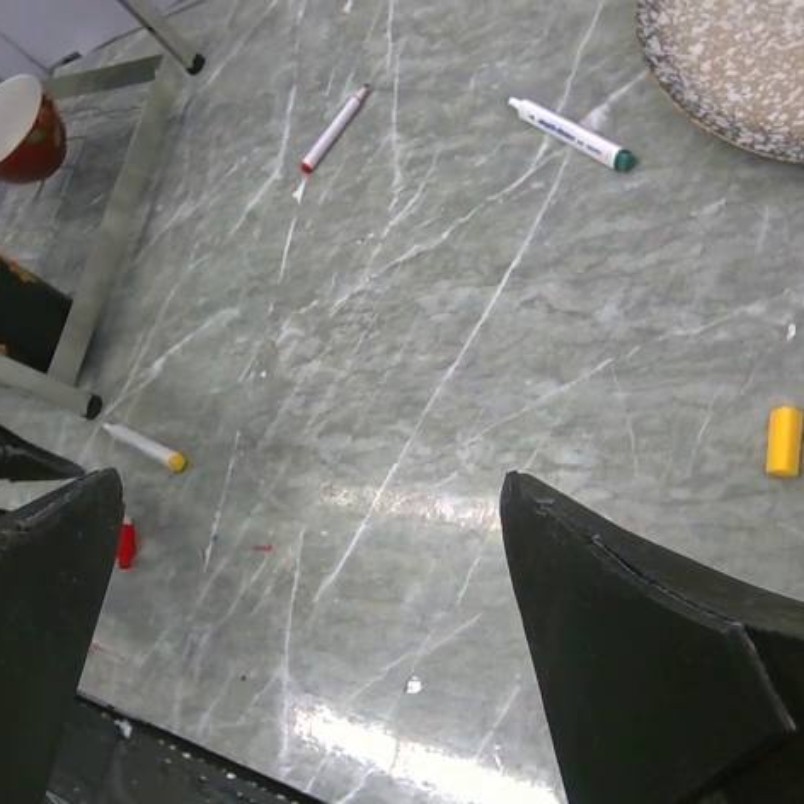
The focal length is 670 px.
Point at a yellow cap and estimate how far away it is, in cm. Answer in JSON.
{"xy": [786, 440], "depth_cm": 30.0}
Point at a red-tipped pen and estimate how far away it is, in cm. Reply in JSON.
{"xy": [336, 128], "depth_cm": 54.3}
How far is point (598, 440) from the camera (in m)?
0.35
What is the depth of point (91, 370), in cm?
62.3
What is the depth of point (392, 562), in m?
0.40
